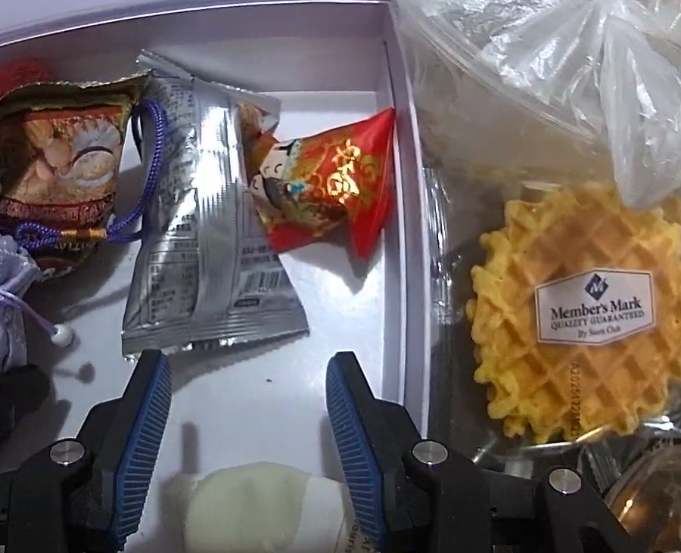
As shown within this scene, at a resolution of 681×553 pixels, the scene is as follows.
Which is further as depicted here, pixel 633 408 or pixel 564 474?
pixel 633 408

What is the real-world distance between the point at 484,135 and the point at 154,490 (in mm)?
167

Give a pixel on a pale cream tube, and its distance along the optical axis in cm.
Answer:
[251, 525], 11.8 cm

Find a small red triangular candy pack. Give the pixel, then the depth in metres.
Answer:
(334,192), 0.149 metres

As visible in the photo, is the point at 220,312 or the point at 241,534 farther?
the point at 220,312

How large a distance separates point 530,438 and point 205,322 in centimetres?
12.1

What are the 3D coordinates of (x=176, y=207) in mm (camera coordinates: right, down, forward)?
(-51, -21, 139)

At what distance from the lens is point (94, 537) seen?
6.0 centimetres

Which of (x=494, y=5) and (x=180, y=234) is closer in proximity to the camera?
(x=494, y=5)

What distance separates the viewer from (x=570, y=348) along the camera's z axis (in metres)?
0.133

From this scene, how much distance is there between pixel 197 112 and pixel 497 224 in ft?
0.362

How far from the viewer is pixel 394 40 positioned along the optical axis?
151mm

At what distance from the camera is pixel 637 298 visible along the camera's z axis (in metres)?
0.128

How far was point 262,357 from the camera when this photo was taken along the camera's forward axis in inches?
6.67

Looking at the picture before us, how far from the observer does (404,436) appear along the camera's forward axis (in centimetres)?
9.0

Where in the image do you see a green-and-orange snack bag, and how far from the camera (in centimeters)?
(54, 162), 13.2 centimeters

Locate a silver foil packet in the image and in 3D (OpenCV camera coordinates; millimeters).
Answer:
(206, 237), at (-41, -12, 139)

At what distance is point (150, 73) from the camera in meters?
0.159

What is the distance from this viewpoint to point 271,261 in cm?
15.5

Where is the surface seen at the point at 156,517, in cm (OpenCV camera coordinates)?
(-6.5, 9.3, 15.0)

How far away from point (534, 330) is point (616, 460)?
78mm
